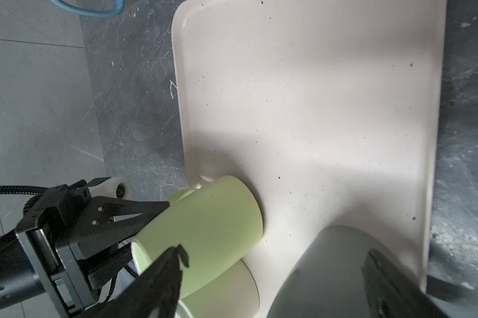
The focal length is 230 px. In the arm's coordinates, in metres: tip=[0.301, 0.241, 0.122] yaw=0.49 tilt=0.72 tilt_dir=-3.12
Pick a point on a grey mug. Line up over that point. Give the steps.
Grey mug: at (331, 276)
Going straight down, the gripper lands at: (354, 178)
Error right in the image ≈ 0.004 m
Error up in the image ≈ -0.046 m
Image right, in the arm's axes = (cos(yaw), sin(yaw)) = (cos(0.49), sin(0.49)) = (0.882, 0.471)
Image up, in the arm's axes = (-sin(yaw), cos(yaw)) = (-0.471, 0.882)
Move = error right × image right + error up × image up = 0.004 × (0.882, 0.471) + (-0.046) × (-0.471, 0.882) = (0.025, -0.039) m
Target = tip + move = (0.301, 0.241) + (0.025, -0.039) = (0.326, 0.202) m
Length of the move = √(0.025² + (-0.039)²) = 0.046 m
Lined up already (within 0.02 m)? 0.046 ≥ 0.02, so no
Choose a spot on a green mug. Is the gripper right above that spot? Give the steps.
Green mug: at (202, 226)
Going straight down, the gripper lands at: (354, 178)
Error right in the image ≈ -0.118 m
Error up in the image ≈ -0.054 m
Image right, in the arm's axes = (cos(yaw), sin(yaw)) = (cos(0.49), sin(0.49)) = (0.882, 0.471)
Image up, in the arm's axes = (-sin(yaw), cos(yaw)) = (-0.471, 0.882)
Move = error right × image right + error up × image up = -0.118 × (0.882, 0.471) + (-0.054) × (-0.471, 0.882) = (-0.079, -0.103) m
Target = tip + move = (0.301, 0.241) + (-0.079, -0.103) = (0.222, 0.138) m
Length of the move = √((-0.079)² + (-0.103)²) = 0.130 m
Lined up (within 0.02 m)? 0.130 ≥ 0.02, so no
